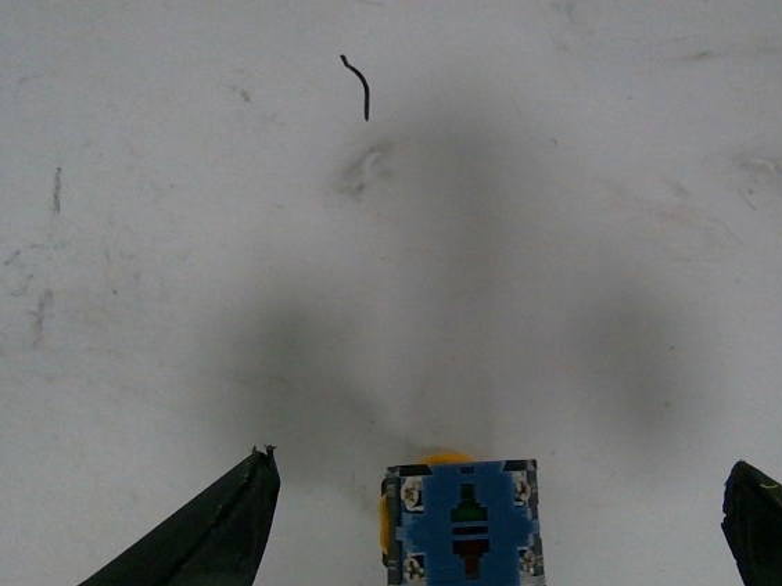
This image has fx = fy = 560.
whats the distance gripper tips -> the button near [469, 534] approximately 2.8 cm
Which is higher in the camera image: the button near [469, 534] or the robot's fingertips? the robot's fingertips
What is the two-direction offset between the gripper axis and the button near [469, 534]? left: 0.3 cm, down: 2.7 cm
